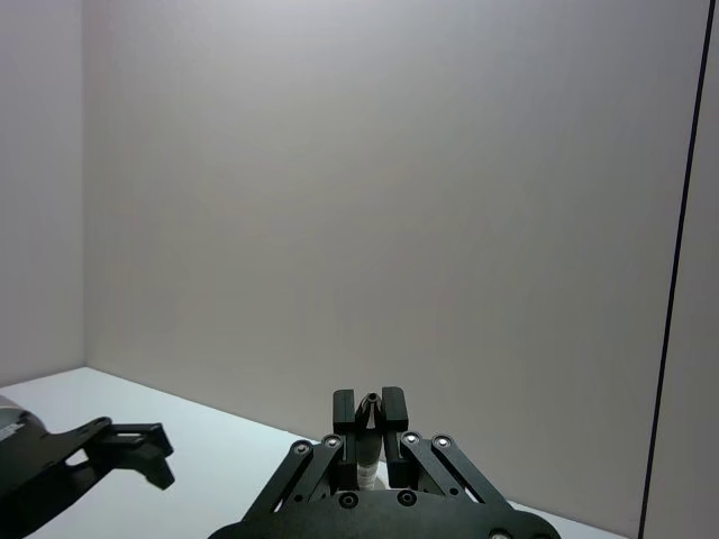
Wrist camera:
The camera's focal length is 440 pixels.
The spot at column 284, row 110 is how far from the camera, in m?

0.621 metres.

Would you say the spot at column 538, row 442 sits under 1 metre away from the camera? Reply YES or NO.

YES.

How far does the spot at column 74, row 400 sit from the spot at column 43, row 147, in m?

0.433 metres.

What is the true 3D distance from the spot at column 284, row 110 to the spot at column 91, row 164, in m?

0.444 metres.

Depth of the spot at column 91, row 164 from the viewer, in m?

0.822 metres.

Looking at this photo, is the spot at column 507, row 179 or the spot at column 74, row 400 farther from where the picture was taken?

The spot at column 74, row 400.

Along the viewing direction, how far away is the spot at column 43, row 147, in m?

0.751 metres.

